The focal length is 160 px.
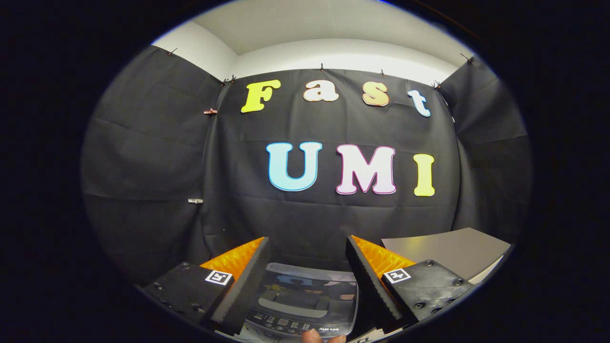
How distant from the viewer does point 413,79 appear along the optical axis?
652mm

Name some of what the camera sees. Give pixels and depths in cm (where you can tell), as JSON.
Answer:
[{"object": "small square marker", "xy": [218, 277], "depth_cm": 6.2}, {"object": "control panel", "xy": [290, 324]}, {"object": "washing machine", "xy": [307, 305]}, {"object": "grey desk", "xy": [452, 248]}]

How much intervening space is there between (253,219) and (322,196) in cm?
33.8

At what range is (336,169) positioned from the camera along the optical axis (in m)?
0.65

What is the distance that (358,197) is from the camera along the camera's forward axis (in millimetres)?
631

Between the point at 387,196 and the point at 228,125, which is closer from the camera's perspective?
the point at 387,196

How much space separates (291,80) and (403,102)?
2.158 ft

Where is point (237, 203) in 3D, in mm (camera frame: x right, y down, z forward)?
(-351, 145, 700)

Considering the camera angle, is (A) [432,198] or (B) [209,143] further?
(B) [209,143]

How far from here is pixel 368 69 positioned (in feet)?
2.29

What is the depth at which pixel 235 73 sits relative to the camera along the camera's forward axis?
0.83 meters

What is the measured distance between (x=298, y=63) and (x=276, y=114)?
522mm

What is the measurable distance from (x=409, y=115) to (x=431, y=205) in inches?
21.60

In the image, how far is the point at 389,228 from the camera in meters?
0.60

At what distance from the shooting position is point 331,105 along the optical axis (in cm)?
69.3

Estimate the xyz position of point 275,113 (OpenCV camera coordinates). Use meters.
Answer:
(-0.171, -0.376, 0.722)

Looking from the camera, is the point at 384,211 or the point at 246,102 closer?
the point at 384,211

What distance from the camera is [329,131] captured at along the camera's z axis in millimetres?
680
